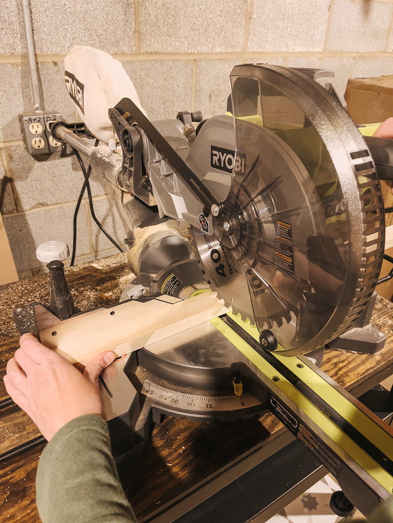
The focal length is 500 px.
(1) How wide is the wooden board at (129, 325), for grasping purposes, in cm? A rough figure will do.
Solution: 7
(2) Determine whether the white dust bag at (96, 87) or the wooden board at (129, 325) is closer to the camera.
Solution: wooden board
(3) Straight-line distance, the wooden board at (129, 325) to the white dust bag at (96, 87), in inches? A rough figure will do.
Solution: 16
